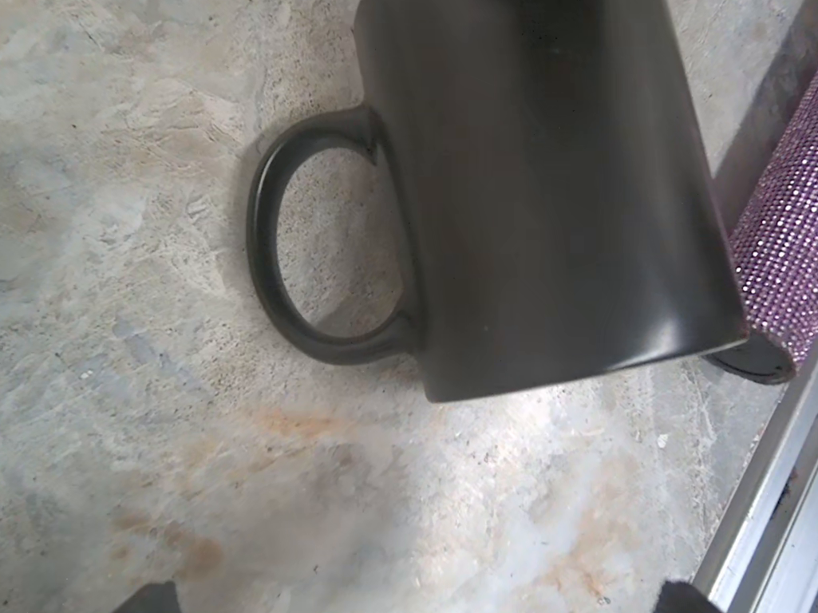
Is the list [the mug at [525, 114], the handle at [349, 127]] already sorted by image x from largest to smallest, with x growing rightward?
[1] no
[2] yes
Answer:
2
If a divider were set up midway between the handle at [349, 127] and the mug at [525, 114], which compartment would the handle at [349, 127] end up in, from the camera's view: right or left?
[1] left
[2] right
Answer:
1
